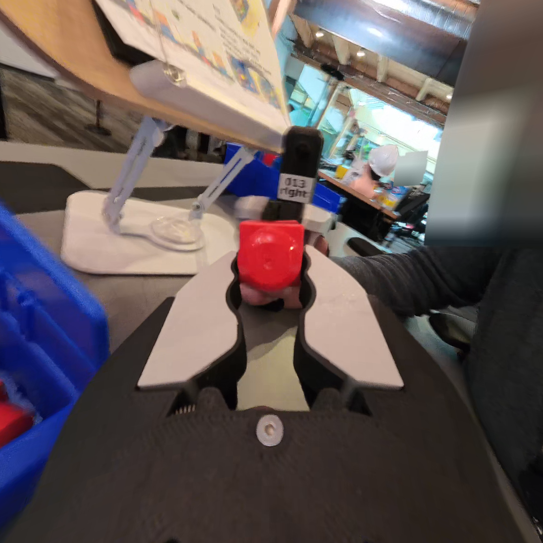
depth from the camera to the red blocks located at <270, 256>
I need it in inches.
4.0 in
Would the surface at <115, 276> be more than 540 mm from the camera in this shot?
No
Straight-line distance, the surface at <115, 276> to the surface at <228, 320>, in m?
0.200 m
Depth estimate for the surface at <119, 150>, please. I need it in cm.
243.4 cm
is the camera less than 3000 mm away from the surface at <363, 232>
Yes
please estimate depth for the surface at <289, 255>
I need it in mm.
101 mm
